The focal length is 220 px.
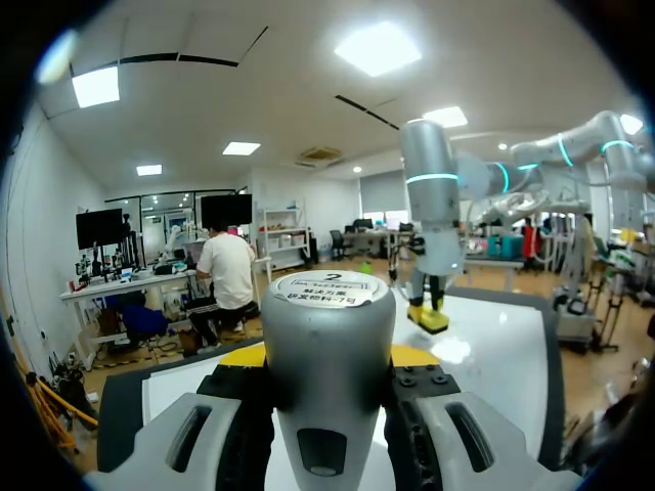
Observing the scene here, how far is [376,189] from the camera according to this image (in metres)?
5.88

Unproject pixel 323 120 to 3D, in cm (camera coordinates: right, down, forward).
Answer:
(-13.5, -200.9, 282.9)

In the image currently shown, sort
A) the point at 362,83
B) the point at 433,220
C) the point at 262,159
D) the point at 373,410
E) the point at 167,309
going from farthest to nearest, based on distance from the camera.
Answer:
the point at 262,159 → the point at 167,309 → the point at 362,83 → the point at 433,220 → the point at 373,410

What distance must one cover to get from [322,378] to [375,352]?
0.066 ft

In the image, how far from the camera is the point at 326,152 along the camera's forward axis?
4288mm

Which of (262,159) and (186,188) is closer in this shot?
(262,159)

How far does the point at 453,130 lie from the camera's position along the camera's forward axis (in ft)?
9.56

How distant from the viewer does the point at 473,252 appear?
1.49 m

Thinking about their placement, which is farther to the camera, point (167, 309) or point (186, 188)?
point (186, 188)

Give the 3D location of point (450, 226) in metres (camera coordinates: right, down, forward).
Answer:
(0.210, -0.048, 0.344)

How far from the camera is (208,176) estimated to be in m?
4.70

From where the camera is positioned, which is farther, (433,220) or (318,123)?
(318,123)

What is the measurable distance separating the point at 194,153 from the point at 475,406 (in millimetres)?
4543

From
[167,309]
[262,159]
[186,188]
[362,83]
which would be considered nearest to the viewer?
[362,83]

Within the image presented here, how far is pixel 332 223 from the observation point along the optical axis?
6.03 m

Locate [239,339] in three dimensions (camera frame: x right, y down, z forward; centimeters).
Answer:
(-94.4, 87.4, 194.1)

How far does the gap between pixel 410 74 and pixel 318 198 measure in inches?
170.90

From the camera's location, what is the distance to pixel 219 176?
486.5 centimetres

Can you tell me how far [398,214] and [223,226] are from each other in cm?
479.2

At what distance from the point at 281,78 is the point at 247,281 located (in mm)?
2103

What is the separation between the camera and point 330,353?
63 millimetres

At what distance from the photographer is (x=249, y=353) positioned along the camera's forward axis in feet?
0.29

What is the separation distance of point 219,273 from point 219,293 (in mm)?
152
